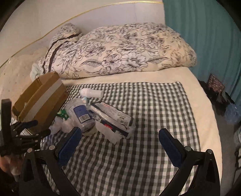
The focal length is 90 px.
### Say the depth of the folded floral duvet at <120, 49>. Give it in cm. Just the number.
44.3

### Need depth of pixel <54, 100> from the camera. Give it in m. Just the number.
0.326

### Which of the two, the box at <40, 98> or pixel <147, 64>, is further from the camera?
pixel <147, 64>

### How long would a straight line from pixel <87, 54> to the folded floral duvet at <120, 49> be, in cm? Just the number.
19.0

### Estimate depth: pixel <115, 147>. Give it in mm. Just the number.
227

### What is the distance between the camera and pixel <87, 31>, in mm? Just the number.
939

